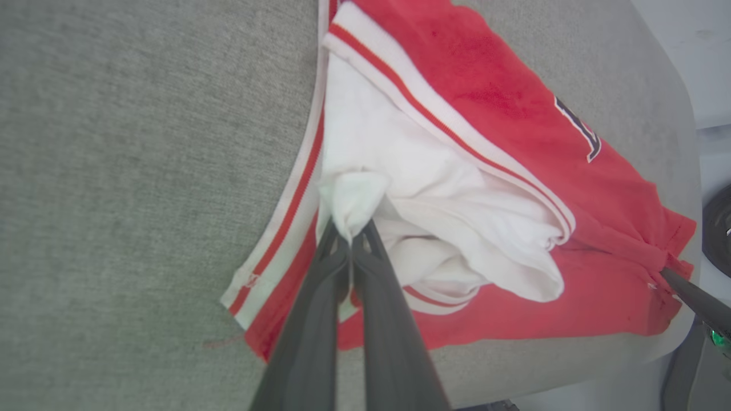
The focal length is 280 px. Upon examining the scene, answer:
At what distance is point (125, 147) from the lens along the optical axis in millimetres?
90

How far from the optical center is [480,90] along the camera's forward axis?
0.478 ft

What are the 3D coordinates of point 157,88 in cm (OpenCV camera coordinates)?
(-7.1, -3.6, 9.4)

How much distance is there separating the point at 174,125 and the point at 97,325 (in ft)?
0.23

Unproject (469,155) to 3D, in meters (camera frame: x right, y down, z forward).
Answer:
(0.051, -0.019, 0.136)

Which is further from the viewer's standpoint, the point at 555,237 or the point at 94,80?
the point at 555,237

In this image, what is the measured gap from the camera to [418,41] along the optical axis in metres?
0.12

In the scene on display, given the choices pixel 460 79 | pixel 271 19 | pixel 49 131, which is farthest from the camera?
pixel 460 79

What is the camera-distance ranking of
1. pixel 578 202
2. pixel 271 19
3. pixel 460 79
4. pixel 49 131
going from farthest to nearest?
1. pixel 578 202
2. pixel 460 79
3. pixel 271 19
4. pixel 49 131

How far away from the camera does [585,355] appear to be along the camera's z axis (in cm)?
25.2

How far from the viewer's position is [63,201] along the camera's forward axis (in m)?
0.08

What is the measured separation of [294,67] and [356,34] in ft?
0.09

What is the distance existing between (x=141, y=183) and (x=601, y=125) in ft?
0.99

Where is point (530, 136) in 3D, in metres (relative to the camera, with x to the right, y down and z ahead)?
(0.100, -0.035, 0.166)

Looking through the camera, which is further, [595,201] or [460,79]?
[595,201]

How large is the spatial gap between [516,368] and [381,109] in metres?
0.21

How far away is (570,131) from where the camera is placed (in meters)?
0.18

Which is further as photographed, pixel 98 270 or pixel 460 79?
pixel 460 79

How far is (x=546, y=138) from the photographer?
0.17 m

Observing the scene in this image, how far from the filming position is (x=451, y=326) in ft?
0.51

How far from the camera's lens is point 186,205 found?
0.323 ft

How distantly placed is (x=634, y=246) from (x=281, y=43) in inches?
11.85

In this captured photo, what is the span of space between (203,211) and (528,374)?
0.835 feet
